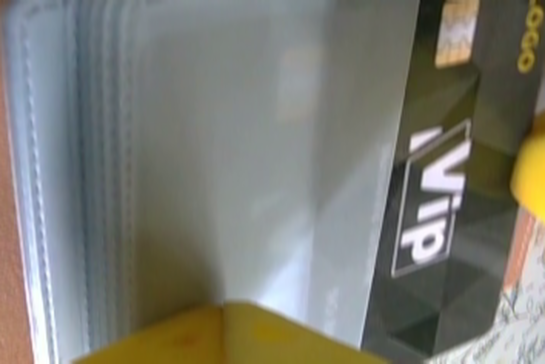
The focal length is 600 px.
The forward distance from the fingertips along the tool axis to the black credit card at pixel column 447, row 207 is 2.9 cm.
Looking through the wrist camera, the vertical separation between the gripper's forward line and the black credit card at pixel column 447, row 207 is 0.4 cm up.
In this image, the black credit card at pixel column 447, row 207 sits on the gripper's right.
